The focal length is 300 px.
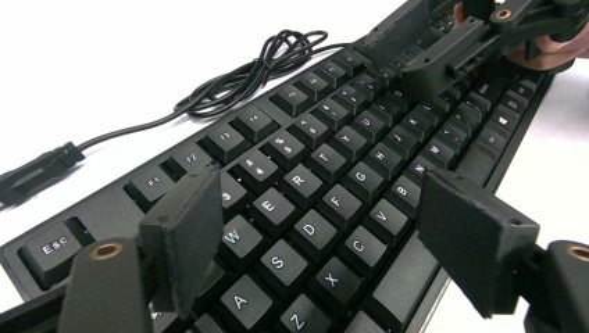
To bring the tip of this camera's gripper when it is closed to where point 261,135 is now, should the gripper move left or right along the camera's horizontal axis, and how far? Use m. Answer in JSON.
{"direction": "left", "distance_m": 0.026}

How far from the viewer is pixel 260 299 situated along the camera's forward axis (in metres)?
0.105

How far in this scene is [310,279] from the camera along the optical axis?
11.3cm

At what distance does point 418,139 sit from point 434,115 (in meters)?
0.025

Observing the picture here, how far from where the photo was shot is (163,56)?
0.209m

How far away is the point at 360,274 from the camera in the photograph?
0.117 m

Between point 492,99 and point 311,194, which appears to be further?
point 492,99

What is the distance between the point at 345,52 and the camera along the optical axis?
0.204m

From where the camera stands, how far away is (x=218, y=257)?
0.372 ft

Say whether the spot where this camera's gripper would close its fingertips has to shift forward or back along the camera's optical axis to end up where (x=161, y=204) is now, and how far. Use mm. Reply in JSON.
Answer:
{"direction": "back", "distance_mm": 42}

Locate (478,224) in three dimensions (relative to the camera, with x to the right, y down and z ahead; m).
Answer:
(0.043, 0.013, 0.069)

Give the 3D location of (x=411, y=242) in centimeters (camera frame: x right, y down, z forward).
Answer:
(5.0, 3.2, 12.9)

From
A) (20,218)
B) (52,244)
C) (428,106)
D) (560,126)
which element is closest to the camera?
(52,244)

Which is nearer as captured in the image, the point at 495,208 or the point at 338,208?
the point at 495,208

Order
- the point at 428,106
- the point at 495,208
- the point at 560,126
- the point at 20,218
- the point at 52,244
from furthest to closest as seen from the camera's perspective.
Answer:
the point at 560,126
the point at 428,106
the point at 20,218
the point at 52,244
the point at 495,208

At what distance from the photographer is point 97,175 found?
145mm

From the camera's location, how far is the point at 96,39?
0.209 m

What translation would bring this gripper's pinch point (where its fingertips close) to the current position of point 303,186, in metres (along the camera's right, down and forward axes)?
(-0.006, 0.002, 0.021)

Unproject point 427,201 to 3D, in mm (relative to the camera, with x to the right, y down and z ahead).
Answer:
(40, 11, 90)

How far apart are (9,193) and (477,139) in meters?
0.233

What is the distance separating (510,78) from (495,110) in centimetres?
5.4

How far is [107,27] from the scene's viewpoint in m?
0.220

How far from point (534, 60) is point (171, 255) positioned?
0.840 feet

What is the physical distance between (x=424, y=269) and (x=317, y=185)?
56 mm

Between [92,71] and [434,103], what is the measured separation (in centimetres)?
21.6

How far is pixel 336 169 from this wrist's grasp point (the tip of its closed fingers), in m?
0.032

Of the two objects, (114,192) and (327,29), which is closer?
(114,192)
